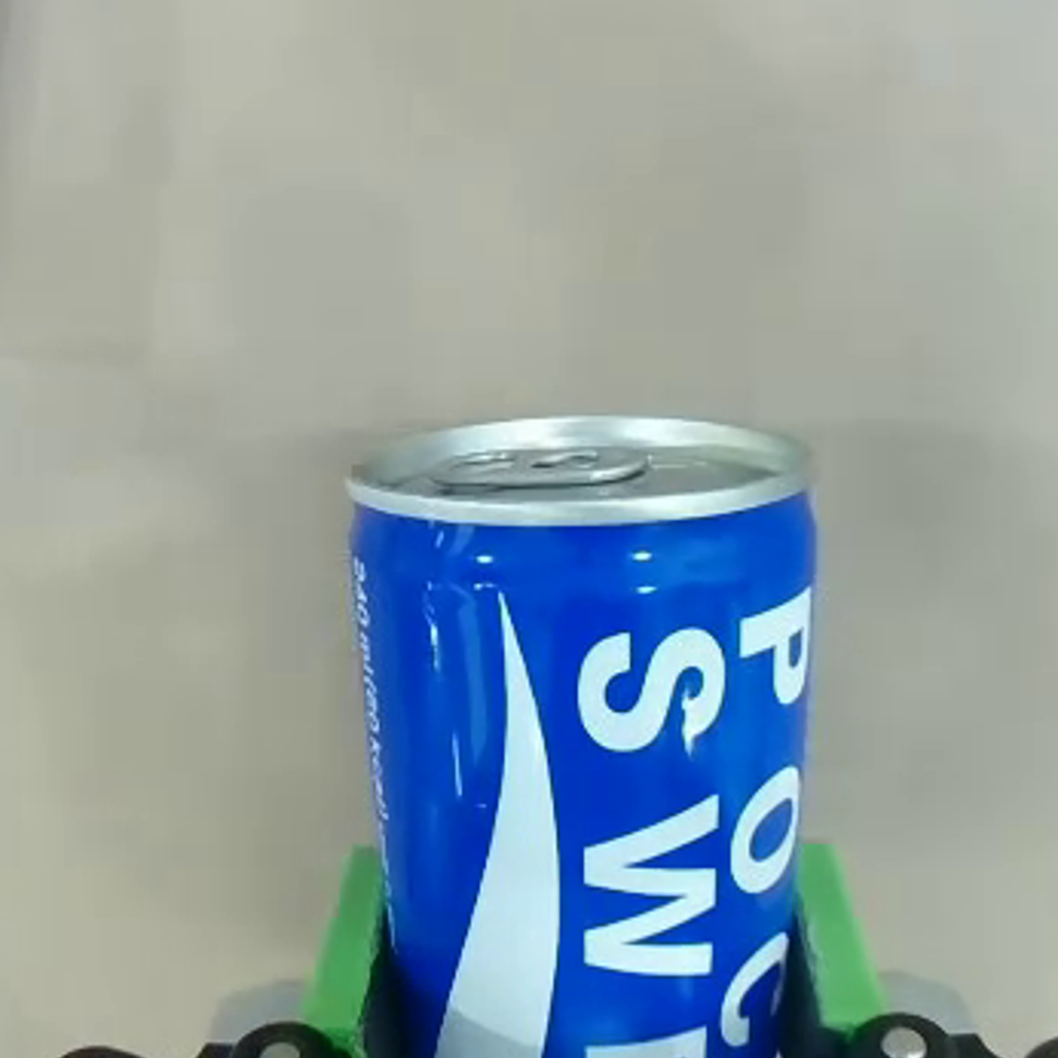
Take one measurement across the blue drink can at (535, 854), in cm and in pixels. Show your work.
Actual size: about 4.5 cm
Opposite edges: (383, 854), (793, 854)
Size in the image = 793 - 383 = 410 px
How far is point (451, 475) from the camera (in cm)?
11.6
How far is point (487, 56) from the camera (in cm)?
16.2
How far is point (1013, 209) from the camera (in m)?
0.163
